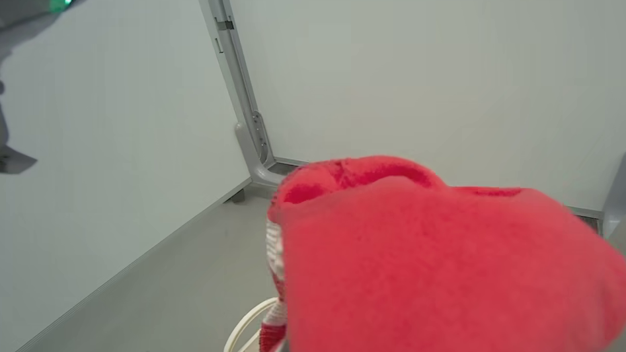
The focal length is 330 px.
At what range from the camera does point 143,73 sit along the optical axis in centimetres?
72.6

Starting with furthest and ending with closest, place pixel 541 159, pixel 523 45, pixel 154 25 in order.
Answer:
pixel 154 25 > pixel 541 159 > pixel 523 45

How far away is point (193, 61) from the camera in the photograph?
0.81 meters

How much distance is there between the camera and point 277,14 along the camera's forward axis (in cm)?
85.1

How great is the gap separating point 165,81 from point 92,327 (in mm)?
572

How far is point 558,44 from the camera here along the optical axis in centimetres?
54.7

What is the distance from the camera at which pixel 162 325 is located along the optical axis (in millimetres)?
704

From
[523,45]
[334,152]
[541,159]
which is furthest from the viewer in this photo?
[334,152]

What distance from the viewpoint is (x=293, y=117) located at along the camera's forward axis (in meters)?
0.99

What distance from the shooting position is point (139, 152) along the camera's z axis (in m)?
0.74

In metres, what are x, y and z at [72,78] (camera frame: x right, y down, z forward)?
(-0.427, -0.172, 0.626)

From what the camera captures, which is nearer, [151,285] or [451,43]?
[451,43]

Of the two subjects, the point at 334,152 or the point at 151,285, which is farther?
the point at 334,152

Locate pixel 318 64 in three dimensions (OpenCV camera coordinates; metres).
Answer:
(0.016, -0.285, 0.854)

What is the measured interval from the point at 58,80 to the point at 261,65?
1.590ft

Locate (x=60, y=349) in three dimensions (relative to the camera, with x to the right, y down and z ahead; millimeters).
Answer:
(-537, 370, 707)

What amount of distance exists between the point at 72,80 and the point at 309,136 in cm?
56.0

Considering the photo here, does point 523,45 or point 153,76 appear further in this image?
point 153,76

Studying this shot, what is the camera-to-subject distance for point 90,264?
69.4cm

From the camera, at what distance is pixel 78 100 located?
63.9 cm

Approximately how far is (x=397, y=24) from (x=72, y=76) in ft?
2.07

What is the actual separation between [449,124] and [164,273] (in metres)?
0.79

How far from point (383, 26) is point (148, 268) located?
2.743 feet
